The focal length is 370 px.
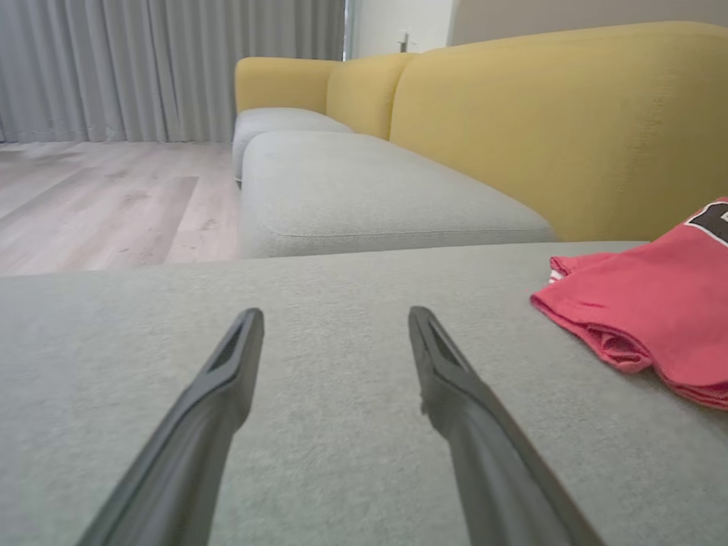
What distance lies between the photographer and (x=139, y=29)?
2.78m

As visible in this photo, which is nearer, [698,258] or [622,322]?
[622,322]

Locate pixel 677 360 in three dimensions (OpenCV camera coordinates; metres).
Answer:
(0.190, 0.053, 0.230)

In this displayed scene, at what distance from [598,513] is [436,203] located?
555 millimetres

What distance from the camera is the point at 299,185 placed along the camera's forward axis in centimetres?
69.8

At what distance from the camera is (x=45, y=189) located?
5.622 ft

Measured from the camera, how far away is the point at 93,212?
146.9 cm

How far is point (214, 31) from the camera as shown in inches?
116.28

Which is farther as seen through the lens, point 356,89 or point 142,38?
point 142,38

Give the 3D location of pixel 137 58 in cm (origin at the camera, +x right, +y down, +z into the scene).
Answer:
(-182.6, -174.0, 285.7)

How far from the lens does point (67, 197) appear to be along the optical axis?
1.64 metres

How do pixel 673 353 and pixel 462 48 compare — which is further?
pixel 462 48

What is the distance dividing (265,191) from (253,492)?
2.049ft

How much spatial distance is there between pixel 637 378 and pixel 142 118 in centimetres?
375.7

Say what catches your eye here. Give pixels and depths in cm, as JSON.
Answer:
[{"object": "garment", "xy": [698, 302], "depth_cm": 25.5}]

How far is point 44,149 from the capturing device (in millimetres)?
2566

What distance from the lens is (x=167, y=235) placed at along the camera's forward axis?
4.327 ft

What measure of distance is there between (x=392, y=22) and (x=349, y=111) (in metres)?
0.72
